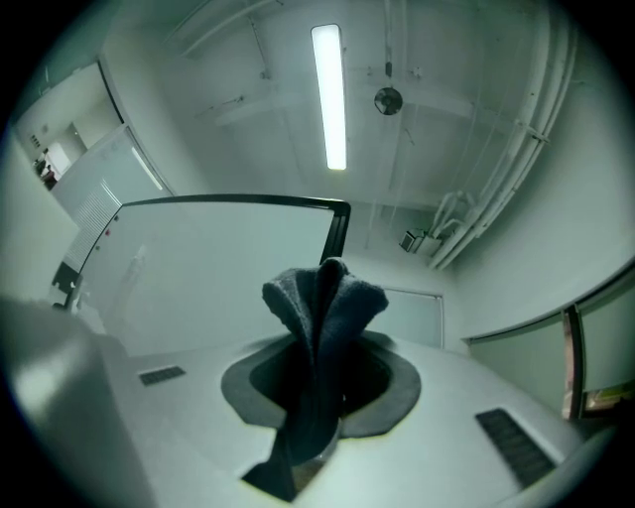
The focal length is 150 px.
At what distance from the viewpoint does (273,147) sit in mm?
1961

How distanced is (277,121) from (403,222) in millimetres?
2500

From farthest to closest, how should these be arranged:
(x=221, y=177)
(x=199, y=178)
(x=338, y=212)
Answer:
(x=221, y=177) > (x=199, y=178) > (x=338, y=212)

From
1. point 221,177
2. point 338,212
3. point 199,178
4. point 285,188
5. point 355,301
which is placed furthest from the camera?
point 285,188

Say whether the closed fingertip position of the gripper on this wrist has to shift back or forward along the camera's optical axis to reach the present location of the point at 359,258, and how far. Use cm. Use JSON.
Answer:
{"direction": "forward", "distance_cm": 215.5}

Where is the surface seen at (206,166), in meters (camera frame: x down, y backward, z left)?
(-1.295, -1.674, 1.691)

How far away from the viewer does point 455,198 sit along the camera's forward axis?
132.1 centimetres

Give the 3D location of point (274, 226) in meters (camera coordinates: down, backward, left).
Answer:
(-0.038, -0.193, 0.065)

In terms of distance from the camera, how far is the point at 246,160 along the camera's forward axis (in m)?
2.216

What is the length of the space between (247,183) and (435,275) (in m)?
3.607

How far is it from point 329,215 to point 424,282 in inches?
91.34

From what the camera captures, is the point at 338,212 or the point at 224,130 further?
the point at 224,130

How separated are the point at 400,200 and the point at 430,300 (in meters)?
1.589

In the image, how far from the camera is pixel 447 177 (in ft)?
5.248

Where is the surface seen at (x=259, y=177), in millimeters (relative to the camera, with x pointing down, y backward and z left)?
(-1450, -2486, 1180)

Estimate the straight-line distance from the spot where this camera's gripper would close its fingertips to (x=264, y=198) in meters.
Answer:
0.210

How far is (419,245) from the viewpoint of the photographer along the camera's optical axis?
2076mm

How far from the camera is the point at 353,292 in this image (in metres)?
0.081

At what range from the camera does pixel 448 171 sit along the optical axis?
1529 mm

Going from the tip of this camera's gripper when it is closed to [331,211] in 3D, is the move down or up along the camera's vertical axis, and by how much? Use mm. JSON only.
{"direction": "up", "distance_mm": 112}

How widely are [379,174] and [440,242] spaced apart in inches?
51.93

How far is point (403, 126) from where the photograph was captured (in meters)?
1.330

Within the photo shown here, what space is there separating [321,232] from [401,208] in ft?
9.414

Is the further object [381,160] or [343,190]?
[343,190]

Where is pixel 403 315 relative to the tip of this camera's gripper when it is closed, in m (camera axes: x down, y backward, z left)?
(0.746, -1.674, -1.074)

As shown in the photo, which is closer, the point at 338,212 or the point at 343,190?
the point at 338,212

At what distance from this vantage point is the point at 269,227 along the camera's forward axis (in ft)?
0.631
